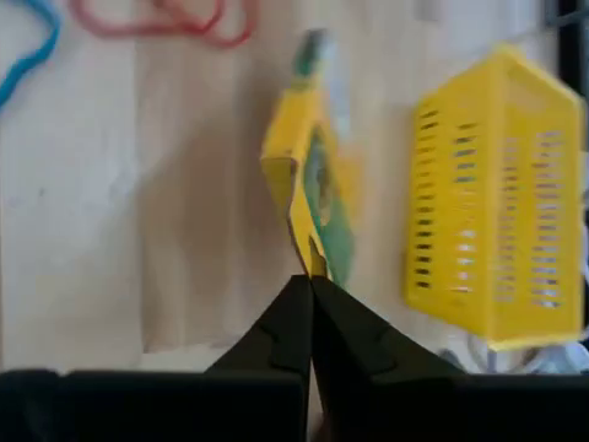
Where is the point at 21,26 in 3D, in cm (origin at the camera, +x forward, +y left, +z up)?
(12.6, 9.0, 6.4)

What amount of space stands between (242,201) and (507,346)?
0.146 metres

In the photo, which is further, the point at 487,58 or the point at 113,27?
the point at 487,58

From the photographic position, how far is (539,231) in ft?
0.883

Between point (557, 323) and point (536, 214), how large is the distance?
7.0 centimetres

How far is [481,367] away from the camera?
293 mm

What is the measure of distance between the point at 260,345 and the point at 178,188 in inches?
4.18

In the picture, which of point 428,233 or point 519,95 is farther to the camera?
point 519,95

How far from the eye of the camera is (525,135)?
10.98 inches

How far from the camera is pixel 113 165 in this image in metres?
0.142

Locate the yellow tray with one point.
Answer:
(498, 195)

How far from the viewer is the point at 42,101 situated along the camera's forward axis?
129mm

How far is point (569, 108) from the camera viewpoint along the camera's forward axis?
0.259m

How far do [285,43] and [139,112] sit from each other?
0.273 ft

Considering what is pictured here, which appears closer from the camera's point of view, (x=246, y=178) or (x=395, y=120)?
(x=246, y=178)

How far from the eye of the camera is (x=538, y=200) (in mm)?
271

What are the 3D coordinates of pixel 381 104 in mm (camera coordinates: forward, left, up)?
(235, -50, 67)

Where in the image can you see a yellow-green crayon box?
(307, 172)

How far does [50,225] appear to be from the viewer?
12.9cm
